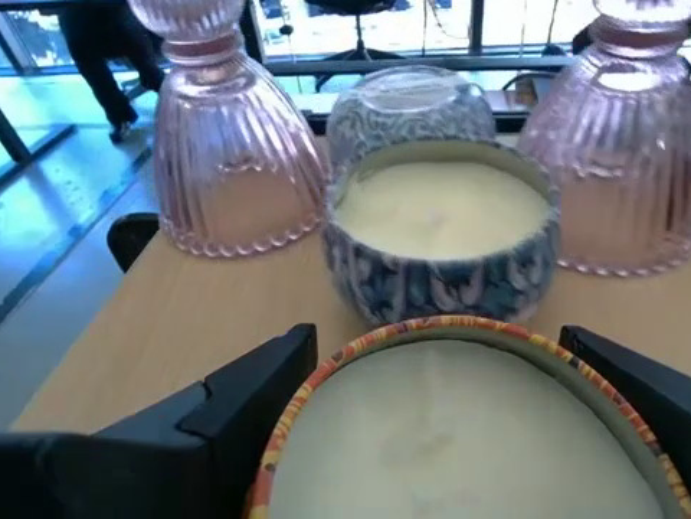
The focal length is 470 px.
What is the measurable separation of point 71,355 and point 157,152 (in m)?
0.069

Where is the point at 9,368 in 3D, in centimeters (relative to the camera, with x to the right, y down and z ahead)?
(-100.4, 32.8, 149.6)

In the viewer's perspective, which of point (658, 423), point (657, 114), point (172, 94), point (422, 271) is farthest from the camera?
point (172, 94)

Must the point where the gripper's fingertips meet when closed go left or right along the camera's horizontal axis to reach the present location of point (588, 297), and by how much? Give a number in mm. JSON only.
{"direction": "right", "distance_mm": 49}

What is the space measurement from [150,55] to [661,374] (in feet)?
9.522

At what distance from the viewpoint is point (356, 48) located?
2.811 m

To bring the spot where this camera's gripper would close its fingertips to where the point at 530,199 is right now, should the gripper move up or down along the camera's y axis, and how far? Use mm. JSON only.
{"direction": "up", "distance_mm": 36}

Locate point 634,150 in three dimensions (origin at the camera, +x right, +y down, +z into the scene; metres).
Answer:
(0.080, -0.030, 0.122)

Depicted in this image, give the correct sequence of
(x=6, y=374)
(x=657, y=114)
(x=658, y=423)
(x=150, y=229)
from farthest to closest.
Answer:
(x=6, y=374) → (x=150, y=229) → (x=657, y=114) → (x=658, y=423)

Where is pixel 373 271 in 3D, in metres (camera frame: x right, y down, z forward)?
(0.007, 0.003, 0.105)

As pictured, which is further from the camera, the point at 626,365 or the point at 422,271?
the point at 422,271

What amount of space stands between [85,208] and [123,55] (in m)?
0.911

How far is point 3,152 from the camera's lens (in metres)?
2.628

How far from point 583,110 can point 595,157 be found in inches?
0.55

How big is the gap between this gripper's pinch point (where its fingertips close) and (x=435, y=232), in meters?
0.027

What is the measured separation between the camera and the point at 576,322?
122 millimetres

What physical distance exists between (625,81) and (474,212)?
2.24 inches

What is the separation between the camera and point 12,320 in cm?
165.9

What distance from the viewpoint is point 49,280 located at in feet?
5.903

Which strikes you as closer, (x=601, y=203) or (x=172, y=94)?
(x=601, y=203)

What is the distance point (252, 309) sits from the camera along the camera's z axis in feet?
0.473

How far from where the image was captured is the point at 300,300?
0.144 meters

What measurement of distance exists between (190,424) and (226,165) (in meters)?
0.106

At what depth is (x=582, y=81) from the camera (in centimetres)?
12.6

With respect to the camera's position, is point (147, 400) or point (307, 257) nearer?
point (147, 400)

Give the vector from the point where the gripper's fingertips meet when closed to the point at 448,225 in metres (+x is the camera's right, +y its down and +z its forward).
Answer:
(0.004, -0.028, 0.003)

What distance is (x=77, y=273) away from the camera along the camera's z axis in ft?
5.962
